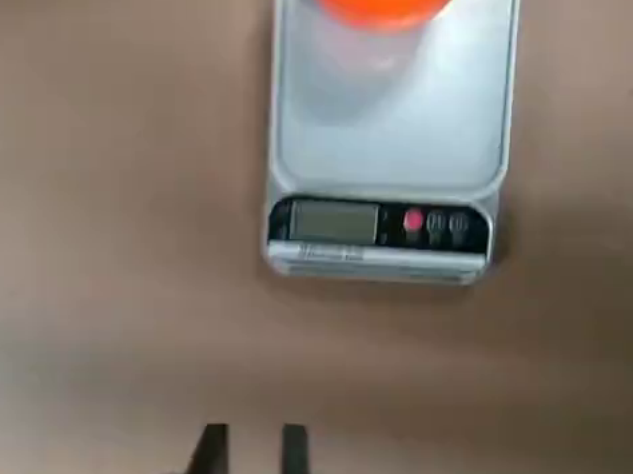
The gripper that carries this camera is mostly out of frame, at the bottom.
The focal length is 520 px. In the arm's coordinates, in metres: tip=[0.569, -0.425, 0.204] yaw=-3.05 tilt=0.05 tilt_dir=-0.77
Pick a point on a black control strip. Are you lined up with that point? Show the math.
Black control strip: pixel (375, 223)
Going straight down, the gripper lands at: (288, 331)
Gap right in the image ≈ 0.058 m
Gap up in the image ≈ 0.073 m
Image right, in the arm's axes = (cos(yaw), sin(yaw)) = (cos(-3.05), sin(-3.05)) = (-0.996, -0.091)
Image up, in the arm's axes = (-sin(yaw), cos(yaw)) = (0.091, -0.996)
Move = gap right × image right + gap up × image up = 0.058 × (-0.996, -0.091) + 0.073 × (0.091, -0.996) = (-0.051, -0.078) m
New position = tip + move = (0.569, -0.425) + (-0.051, -0.078) = (0.518, -0.503) m
Length of the move = √((-0.051)² + (-0.078)²) = 0.093 m
Lined up (within 0.02 m)? 0.093 ≥ 0.02, so no
